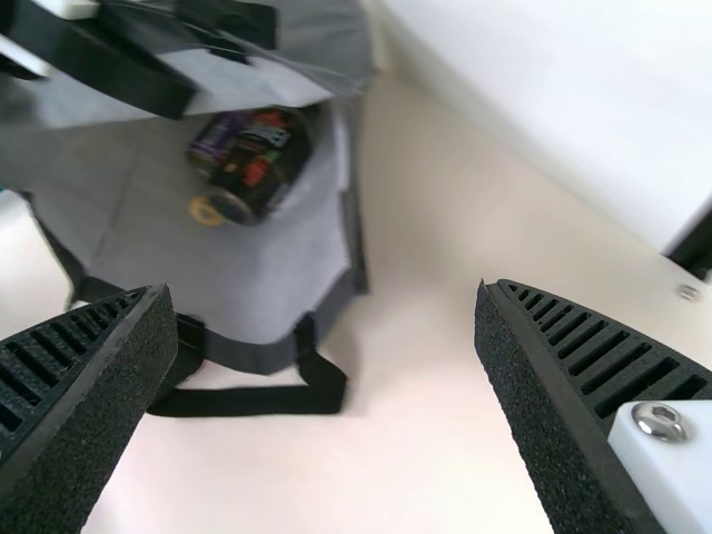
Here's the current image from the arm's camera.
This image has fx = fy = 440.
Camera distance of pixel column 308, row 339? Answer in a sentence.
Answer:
The z-distance from the camera to pixel column 308, row 339 is 348 mm.
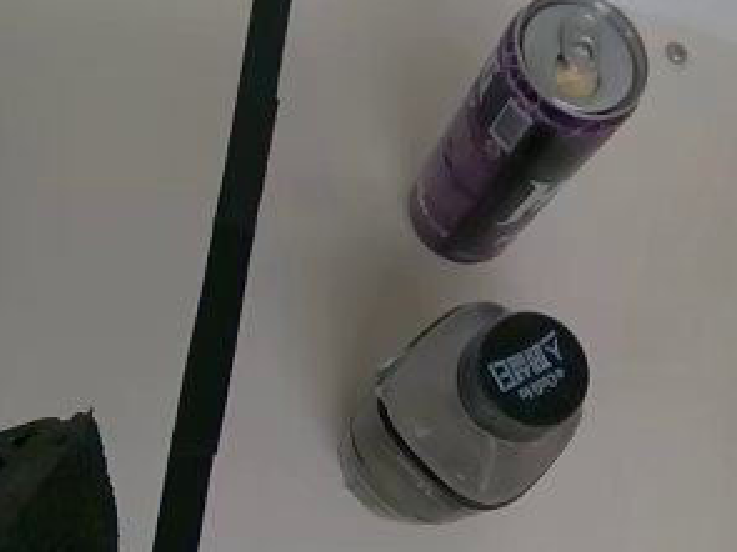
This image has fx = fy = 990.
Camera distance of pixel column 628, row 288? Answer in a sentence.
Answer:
The z-distance from the camera to pixel column 628, row 288 is 511 mm.
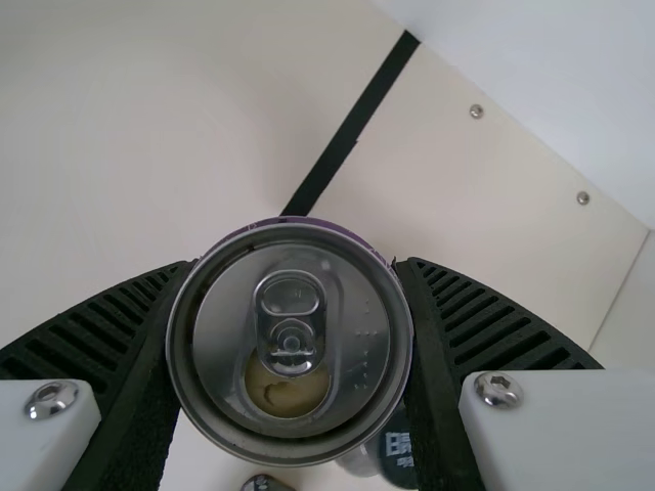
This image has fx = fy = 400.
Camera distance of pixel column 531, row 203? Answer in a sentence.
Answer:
The z-distance from the camera to pixel column 531, row 203 is 382 mm.
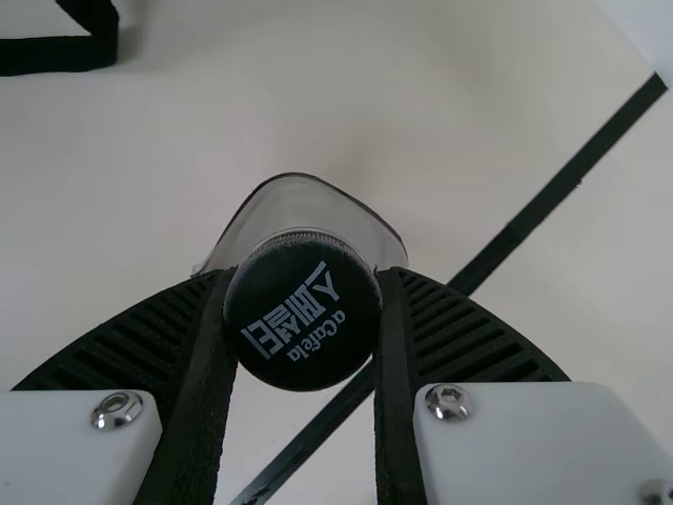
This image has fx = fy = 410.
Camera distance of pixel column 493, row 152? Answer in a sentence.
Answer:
The z-distance from the camera to pixel column 493, row 152 is 322 mm.
